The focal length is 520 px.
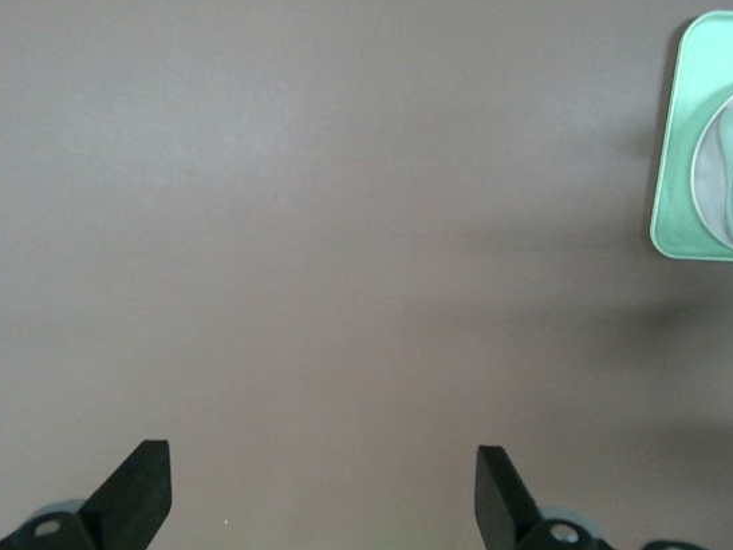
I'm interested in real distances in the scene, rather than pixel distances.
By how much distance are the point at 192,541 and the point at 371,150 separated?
0.568m

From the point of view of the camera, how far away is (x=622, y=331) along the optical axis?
2.081ft

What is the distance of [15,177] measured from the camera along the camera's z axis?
1.963 feet

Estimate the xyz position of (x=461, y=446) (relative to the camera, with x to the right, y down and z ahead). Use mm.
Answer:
(121, 219, 662)

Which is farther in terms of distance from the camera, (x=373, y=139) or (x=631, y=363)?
(x=631, y=363)

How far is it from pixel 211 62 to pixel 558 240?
446mm

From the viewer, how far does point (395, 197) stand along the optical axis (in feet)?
1.981

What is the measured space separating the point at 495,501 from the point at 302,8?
1.859ft

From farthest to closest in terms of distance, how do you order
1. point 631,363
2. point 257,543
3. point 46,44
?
point 257,543 > point 631,363 > point 46,44

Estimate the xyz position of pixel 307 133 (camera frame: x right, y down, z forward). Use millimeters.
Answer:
(-67, -161, 590)

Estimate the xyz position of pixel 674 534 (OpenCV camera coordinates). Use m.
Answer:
(0.407, 0.343, 0.685)

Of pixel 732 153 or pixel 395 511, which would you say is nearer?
pixel 732 153

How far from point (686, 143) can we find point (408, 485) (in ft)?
1.739

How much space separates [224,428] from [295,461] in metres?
0.101

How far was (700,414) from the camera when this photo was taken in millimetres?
654

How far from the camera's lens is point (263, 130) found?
58.9cm

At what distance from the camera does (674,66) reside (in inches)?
22.71

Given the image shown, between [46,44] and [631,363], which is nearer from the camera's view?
[46,44]

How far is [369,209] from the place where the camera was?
1.990 feet

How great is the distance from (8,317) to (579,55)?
74.3cm

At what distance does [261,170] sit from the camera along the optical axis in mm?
598

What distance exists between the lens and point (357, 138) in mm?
591

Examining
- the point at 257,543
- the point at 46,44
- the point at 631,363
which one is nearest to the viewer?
the point at 46,44
